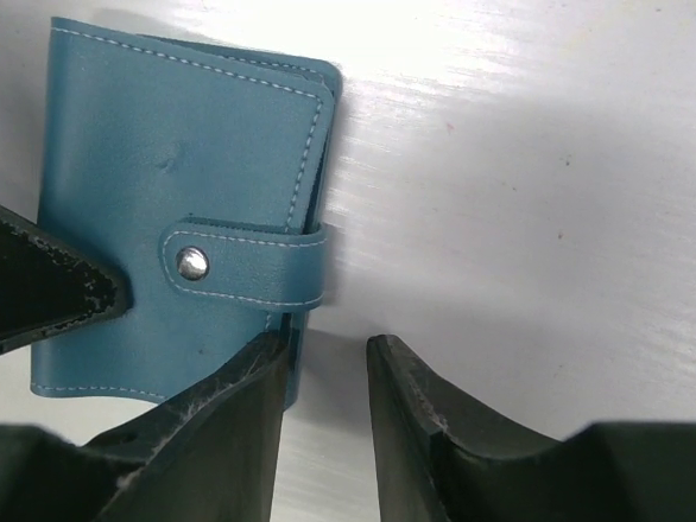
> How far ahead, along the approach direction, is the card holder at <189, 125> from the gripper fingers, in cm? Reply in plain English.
The gripper's remaining advance to be level with the card holder at <189, 125> is 3.4 cm.
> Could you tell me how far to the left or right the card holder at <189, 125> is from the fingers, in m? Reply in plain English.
The left/right gap between the gripper fingers and the card holder at <189, 125> measures 0.035 m left.
